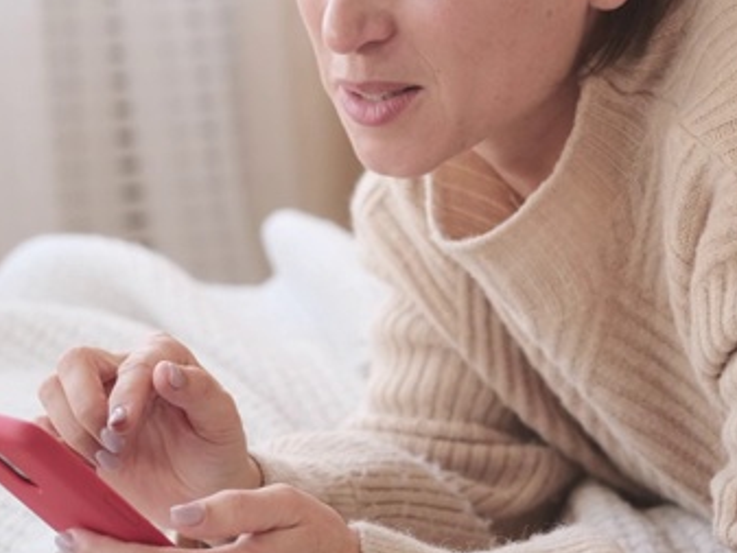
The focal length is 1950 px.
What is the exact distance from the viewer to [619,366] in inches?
47.5

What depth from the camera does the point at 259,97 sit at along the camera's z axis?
282cm

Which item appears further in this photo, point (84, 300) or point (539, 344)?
point (84, 300)

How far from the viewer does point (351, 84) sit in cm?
111

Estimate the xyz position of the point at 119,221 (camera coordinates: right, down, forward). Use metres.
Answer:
(-0.36, -0.08, 2.83)

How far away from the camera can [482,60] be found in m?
1.11

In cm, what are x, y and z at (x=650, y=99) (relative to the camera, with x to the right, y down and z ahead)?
(17, -11, 116)

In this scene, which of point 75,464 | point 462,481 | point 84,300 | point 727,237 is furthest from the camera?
point 84,300

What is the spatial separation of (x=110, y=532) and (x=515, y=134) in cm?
41

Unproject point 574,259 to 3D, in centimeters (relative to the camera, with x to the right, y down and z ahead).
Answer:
(13, -1, 119)

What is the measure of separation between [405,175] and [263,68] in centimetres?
169

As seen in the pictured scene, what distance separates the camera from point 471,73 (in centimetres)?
111

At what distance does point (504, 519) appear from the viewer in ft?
4.32

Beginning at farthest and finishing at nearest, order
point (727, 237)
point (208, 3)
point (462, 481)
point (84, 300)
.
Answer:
1. point (208, 3)
2. point (84, 300)
3. point (462, 481)
4. point (727, 237)

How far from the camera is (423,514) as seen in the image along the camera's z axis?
4.10ft

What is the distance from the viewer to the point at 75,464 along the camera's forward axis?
2.95 feet

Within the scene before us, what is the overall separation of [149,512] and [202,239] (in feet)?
5.76

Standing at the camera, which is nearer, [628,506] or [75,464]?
[75,464]

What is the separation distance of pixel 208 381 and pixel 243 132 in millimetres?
1816

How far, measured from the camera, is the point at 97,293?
1816 millimetres

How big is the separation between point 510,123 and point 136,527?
1.22 ft

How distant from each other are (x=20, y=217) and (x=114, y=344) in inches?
49.0

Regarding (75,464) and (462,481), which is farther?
(462,481)
